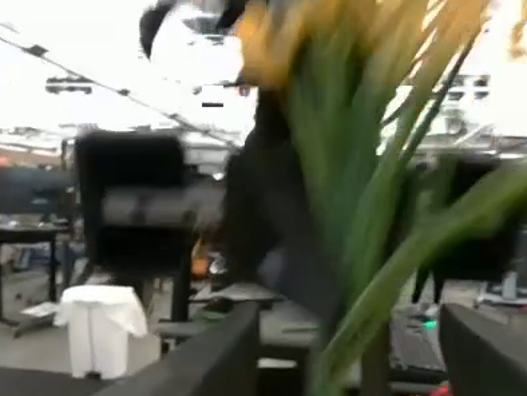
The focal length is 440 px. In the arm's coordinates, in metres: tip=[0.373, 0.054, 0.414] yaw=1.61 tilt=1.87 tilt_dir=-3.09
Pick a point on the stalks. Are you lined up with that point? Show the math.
Stalks: at (348, 268)
Where the gripper would land if lowered vertically: (352, 320)
Gap right in the image ~ 0.000 m
Gap up in the image ~ 0.013 m
Image right, in the arm's axes = (cos(yaw), sin(yaw)) = (cos(1.61), sin(1.61)) = (-0.039, 0.999)
Image up, in the arm's axes = (-sin(yaw), cos(yaw)) = (-0.999, -0.039)
Move = gap right * image right + gap up * image up = 0.000 * (-0.039, 0.999) + 0.013 * (-0.999, -0.039) = (-0.013, -0.001) m
Target = tip + move = (0.373, 0.054) + (-0.013, -0.001) = (0.360, 0.053) m
Distance to move = sqrt((-0.013)**2 + (-0.001)**2) = 0.013 m
Lined up (within 0.02 m)? 0.013 < 0.02, so yes
